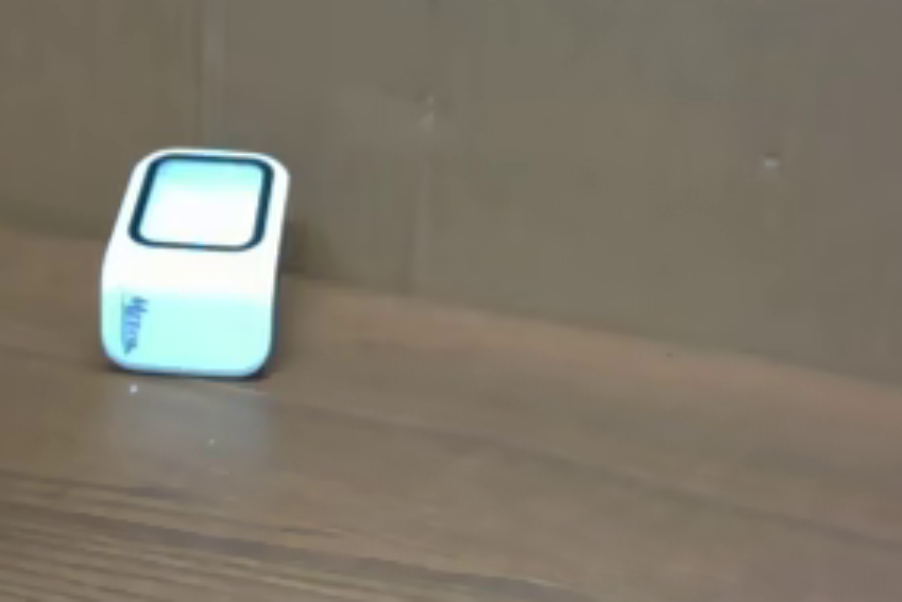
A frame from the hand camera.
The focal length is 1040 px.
**Question:** To find the scanner in a copy of this photo rotated 180 degrees, should you look on the left or right?
A) left
B) right
**Answer:** B

**Question:** If the arm reached for the image centre instead of the scanner, which way would it be off from the scanner, left or right?
A) right
B) left
**Answer:** A

